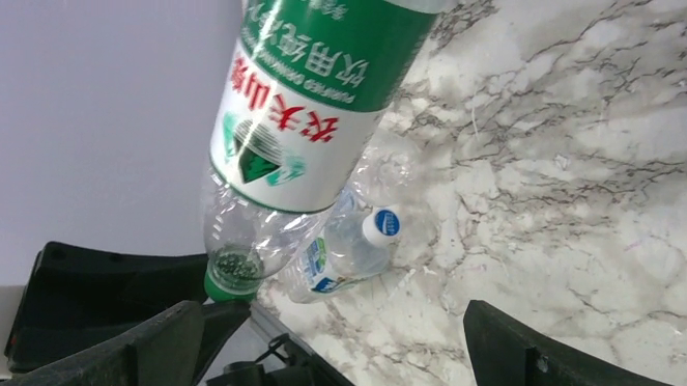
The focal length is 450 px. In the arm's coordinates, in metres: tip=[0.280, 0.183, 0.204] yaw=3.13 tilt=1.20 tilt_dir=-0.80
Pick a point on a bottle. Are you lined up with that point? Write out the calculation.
Bottle: pixel (313, 82)
Where the gripper would land if lowered straight down: (645, 257)
Gap right in the image: about -0.013 m
Gap up in the image: about 0.073 m
Image right, in the arm's axes = (cos(yaw), sin(yaw)) = (cos(3.13), sin(3.13)) = (-1.000, 0.012)
Image up, in the arm's axes = (-sin(yaw), cos(yaw)) = (-0.012, -1.000)
Move = gap right * image right + gap up * image up = -0.013 * (-1.000, 0.012) + 0.073 * (-0.012, -1.000) = (0.012, -0.073) m
New position = tip + move = (0.280, 0.183) + (0.012, -0.073) = (0.292, 0.110) m
Distance to move = sqrt(0.012^2 + (-0.073)^2) = 0.074 m
Lined up (within 0.02 m)? 0.074 >= 0.02, so no
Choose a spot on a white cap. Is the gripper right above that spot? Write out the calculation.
White cap: pixel (382, 222)
Where the gripper would land if lowered straight down: (645, 257)
Gap right in the image: about -0.198 m
Gap up in the image: about 0.005 m
Image right, in the arm's axes = (cos(yaw), sin(yaw)) = (cos(3.13), sin(3.13)) = (-1.000, 0.012)
Image up, in the arm's axes = (-sin(yaw), cos(yaw)) = (-0.012, -1.000)
Move = gap right * image right + gap up * image up = -0.198 * (-1.000, 0.012) + 0.005 * (-0.012, -1.000) = (0.198, -0.007) m
New position = tip + move = (0.280, 0.183) + (0.198, -0.007) = (0.478, 0.176) m
Distance to move = sqrt(0.198^2 + (-0.007)^2) = 0.198 m
Lined up (within 0.02 m)? 0.198 >= 0.02, so no
